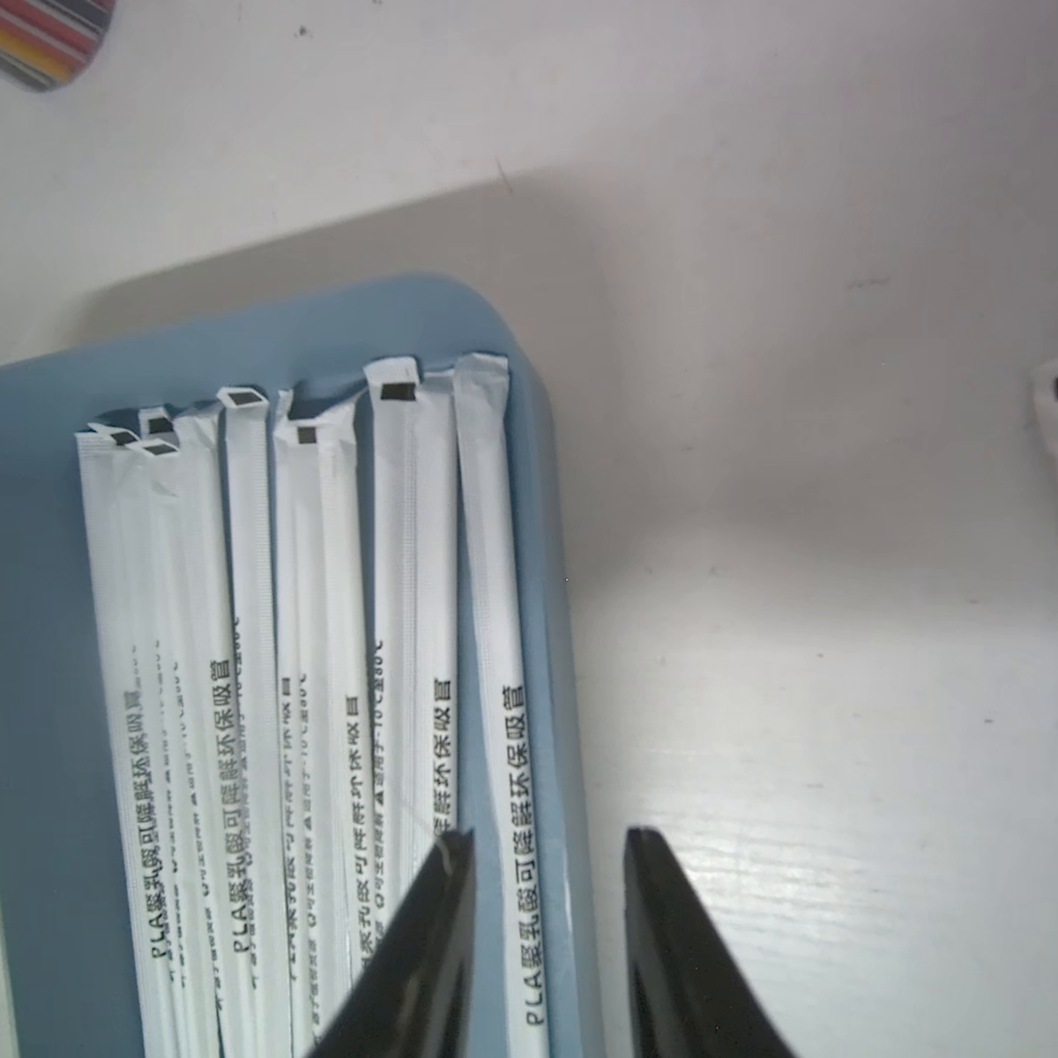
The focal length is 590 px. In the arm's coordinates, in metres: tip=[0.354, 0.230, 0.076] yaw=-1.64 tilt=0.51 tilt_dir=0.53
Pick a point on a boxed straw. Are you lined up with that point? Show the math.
Boxed straw: at (492, 595)
Going straight down, the gripper lands at: (609, 718)
Gap right in the image ~ -0.032 m
Gap up in the image ~ 0.030 m
Image right, in the arm's axes = (cos(yaw), sin(yaw)) = (cos(-1.64), sin(-1.64)) = (-0.069, -0.998)
Image up, in the arm's axes = (-sin(yaw), cos(yaw)) = (0.998, -0.069)
Move = gap right * image right + gap up * image up = -0.032 * (-0.069, -0.998) + 0.030 * (0.998, -0.069) = (0.032, 0.030) m
Target = tip + move = (0.354, 0.230) + (0.032, 0.030) = (0.386, 0.260) m
Distance to move = sqrt(0.032**2 + 0.030**2) = 0.044 m
Lined up (within 0.02 m)? 0.044 >= 0.02, so no
